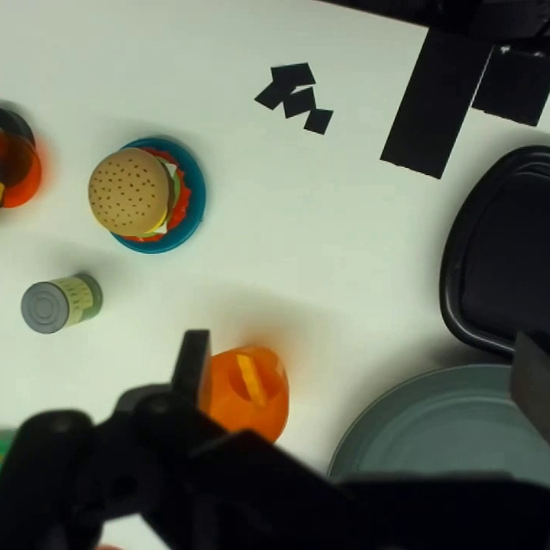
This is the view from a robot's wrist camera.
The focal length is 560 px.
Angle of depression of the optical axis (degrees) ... 79
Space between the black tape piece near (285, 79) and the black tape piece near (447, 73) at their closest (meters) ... 0.071
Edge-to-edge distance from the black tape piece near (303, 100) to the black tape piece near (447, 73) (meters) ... 0.065
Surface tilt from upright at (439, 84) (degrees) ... 90
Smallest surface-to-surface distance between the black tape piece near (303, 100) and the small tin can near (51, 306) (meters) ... 0.221
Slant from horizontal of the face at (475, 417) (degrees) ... 5
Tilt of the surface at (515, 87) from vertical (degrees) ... 89
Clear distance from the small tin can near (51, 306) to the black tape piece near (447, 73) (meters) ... 0.269
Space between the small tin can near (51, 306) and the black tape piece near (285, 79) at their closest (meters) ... 0.213
